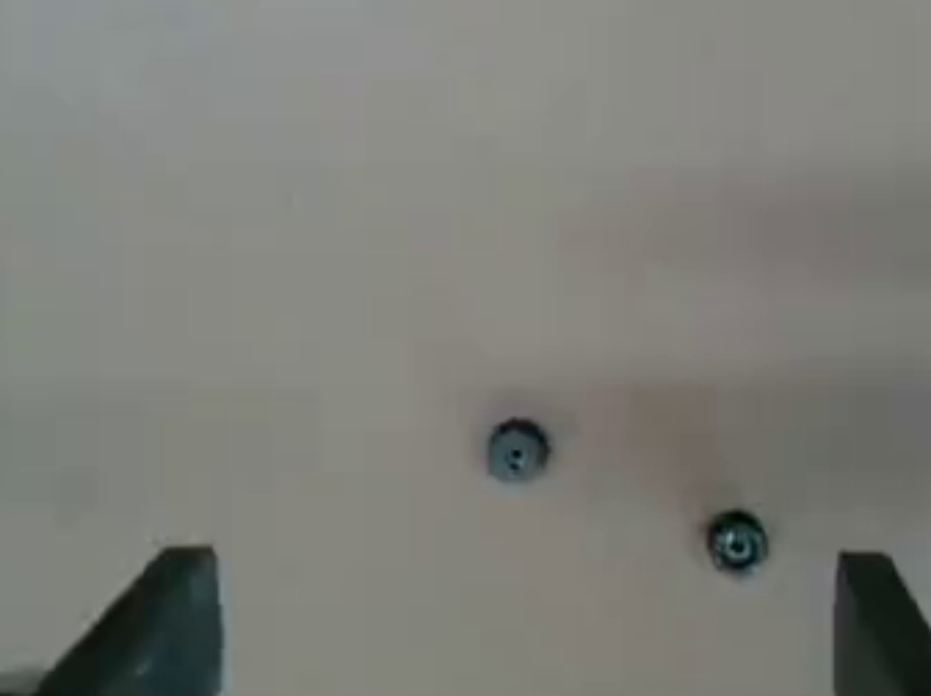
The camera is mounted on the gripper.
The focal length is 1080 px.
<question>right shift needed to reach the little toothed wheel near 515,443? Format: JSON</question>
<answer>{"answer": false}</answer>
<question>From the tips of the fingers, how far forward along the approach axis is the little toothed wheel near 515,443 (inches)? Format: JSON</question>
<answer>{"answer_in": 8.4}</answer>
